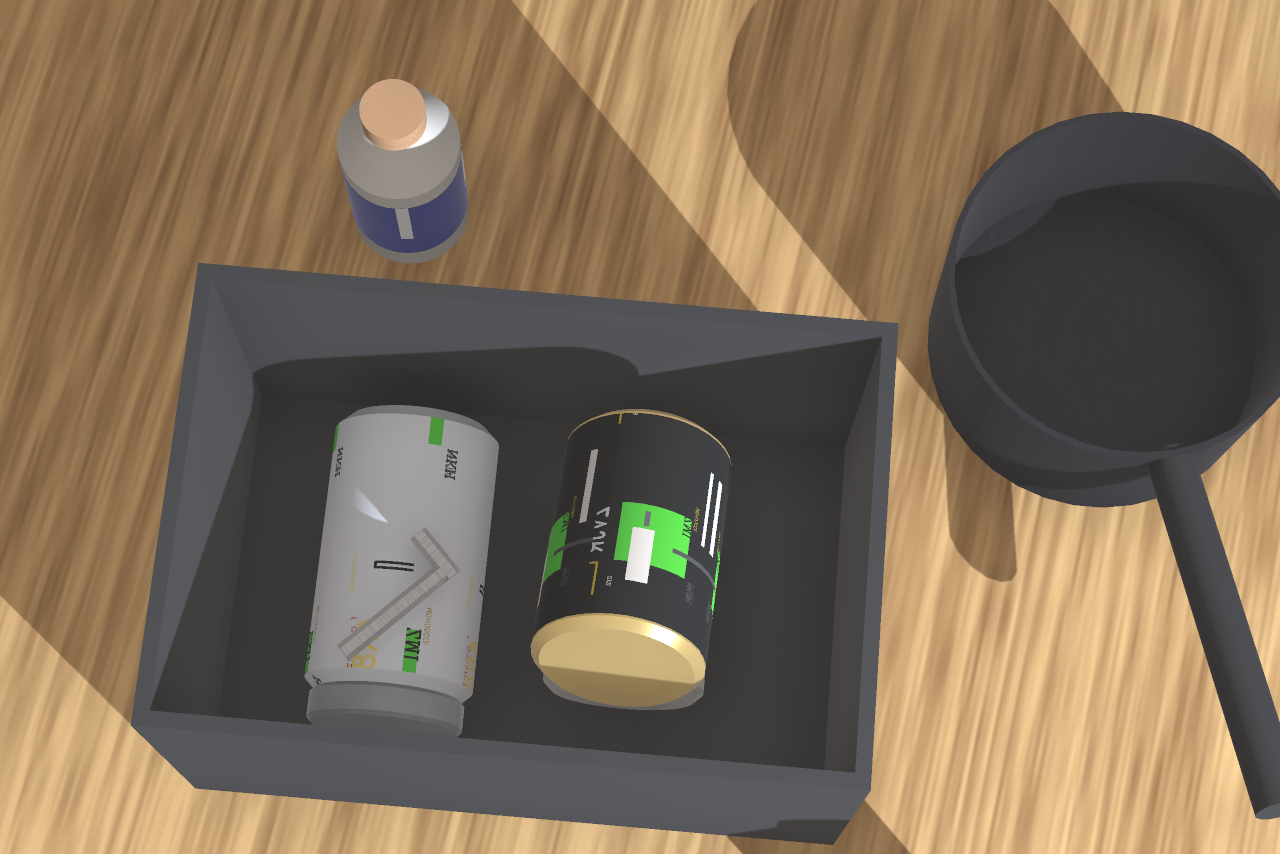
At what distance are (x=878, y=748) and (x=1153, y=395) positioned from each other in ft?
0.734

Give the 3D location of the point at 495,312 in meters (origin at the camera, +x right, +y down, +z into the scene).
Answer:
(-0.062, -0.049, 1.078)

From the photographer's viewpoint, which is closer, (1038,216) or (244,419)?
(244,419)

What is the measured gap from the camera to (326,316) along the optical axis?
1103 millimetres

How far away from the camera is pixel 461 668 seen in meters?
1.133

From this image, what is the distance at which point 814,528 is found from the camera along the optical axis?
1213 millimetres

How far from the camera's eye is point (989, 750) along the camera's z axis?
118.6 cm

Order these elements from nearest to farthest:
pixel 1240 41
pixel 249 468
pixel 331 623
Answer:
pixel 331 623 → pixel 249 468 → pixel 1240 41

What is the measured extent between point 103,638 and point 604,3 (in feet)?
1.348

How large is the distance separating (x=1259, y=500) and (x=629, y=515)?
0.354 metres

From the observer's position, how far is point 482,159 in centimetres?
126.9

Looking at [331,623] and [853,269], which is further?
[853,269]

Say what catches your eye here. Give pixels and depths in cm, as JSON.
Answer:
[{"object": "jar", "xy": [378, 561], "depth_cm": 112.7}, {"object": "pot", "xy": [1125, 350], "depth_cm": 124.1}]

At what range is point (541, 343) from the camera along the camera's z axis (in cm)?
111.3

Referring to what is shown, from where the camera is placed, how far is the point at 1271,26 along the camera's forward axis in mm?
1297

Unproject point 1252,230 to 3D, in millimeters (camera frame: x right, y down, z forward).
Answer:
(295, -95, 1207)

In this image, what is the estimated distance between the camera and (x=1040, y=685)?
47.07 inches

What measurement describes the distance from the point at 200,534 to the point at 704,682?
25.4 cm
